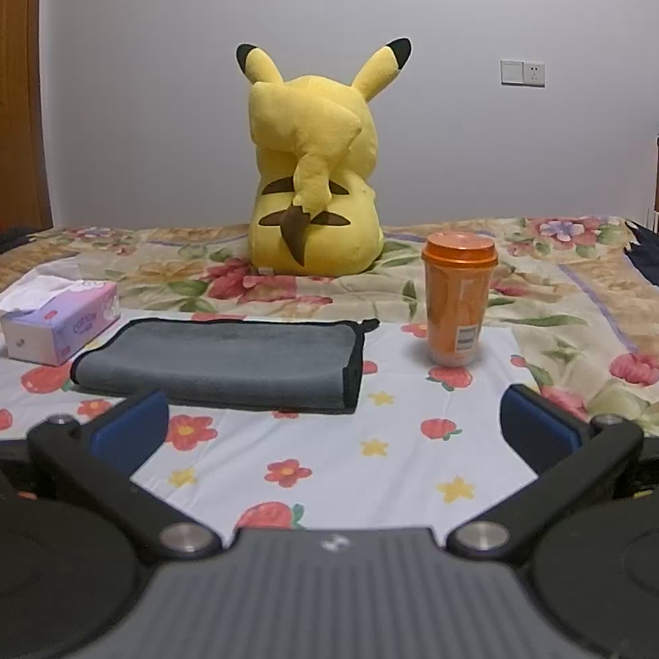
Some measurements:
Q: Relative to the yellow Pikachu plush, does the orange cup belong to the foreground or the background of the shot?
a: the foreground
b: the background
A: a: the foreground
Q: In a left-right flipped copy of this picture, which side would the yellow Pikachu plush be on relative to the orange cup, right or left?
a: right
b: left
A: a: right
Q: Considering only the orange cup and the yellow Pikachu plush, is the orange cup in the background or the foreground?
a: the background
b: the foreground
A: b: the foreground
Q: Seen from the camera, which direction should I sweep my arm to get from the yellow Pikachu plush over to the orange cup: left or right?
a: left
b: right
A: b: right
